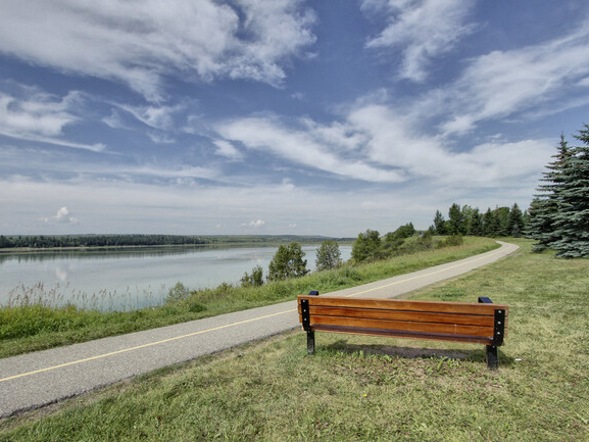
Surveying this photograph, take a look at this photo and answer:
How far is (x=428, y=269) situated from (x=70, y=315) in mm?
15263

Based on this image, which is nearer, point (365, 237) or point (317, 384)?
point (317, 384)

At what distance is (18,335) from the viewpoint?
5.69m

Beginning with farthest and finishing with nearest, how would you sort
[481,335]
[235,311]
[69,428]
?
1. [235,311]
2. [481,335]
3. [69,428]

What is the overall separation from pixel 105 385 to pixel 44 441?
109 cm

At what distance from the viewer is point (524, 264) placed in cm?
1486

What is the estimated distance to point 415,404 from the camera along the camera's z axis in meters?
2.95

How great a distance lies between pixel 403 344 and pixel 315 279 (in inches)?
309

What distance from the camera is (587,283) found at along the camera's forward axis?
888 centimetres

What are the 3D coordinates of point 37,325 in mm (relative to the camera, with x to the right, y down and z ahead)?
(-5037, 2047, 5991)

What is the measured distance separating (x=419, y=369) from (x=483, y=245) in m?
36.1

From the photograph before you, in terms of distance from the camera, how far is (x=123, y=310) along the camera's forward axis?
815 cm

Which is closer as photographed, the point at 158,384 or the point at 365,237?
the point at 158,384

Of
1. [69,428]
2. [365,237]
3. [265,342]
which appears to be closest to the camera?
[69,428]

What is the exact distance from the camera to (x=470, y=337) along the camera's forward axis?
11.8 feet

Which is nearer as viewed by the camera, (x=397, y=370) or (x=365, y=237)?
(x=397, y=370)

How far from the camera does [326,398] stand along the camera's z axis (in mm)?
3128

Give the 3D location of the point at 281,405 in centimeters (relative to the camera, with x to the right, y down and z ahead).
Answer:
(-13, 182, 302)

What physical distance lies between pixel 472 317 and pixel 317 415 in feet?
6.76

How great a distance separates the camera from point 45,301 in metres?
7.14

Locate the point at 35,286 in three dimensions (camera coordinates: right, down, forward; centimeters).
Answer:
(-648, 164, 765)

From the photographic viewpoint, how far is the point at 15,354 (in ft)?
15.7

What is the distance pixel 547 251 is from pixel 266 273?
3554 cm
